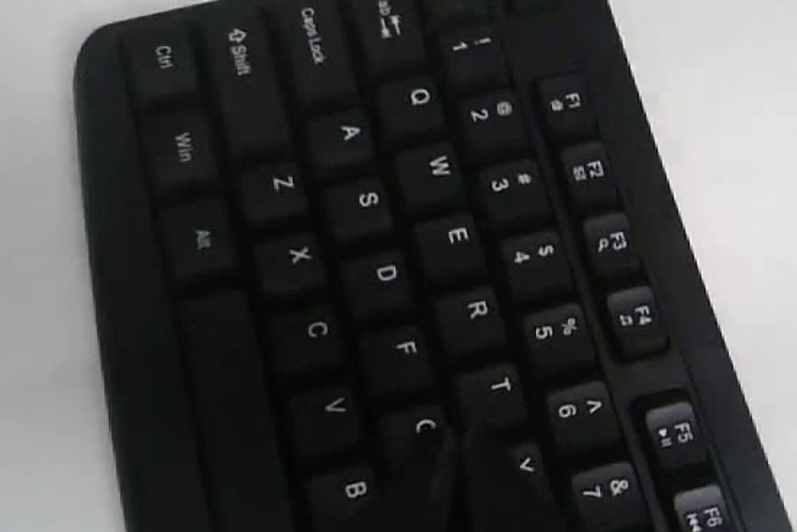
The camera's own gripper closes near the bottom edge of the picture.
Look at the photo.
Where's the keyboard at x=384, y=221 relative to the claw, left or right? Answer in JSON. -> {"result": "left"}
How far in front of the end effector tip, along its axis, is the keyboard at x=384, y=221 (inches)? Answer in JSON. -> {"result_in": 2.8}
